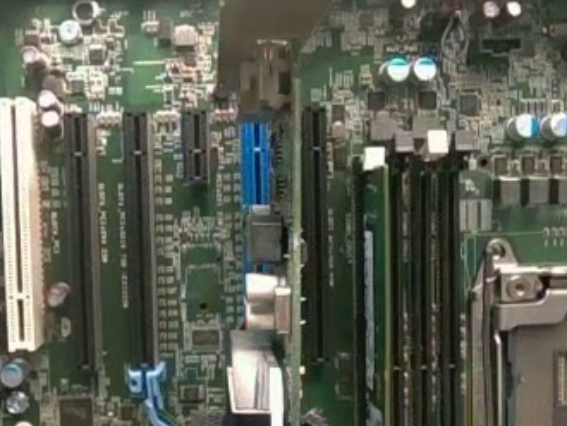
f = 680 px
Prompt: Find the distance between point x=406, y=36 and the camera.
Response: 24.7 cm

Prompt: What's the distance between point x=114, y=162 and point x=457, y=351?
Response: 14.1 cm

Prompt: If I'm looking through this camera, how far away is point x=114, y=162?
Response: 23.7 cm

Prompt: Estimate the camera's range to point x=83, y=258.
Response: 23.1 cm

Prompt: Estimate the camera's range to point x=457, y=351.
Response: 24.8 cm

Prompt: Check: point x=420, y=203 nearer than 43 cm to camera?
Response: yes

